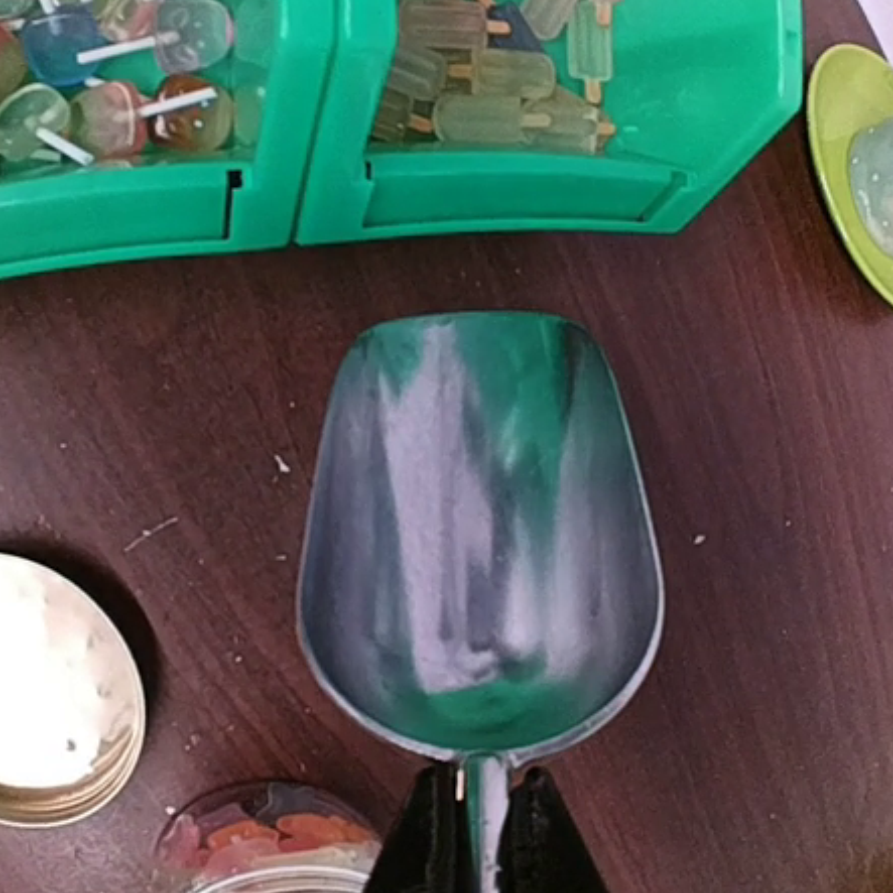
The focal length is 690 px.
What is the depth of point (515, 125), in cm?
19.0
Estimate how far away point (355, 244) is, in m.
0.205
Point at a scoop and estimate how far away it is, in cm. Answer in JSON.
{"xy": [478, 589], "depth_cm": 11.4}
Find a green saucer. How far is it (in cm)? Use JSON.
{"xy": [859, 91], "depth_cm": 29.8}
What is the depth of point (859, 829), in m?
0.310
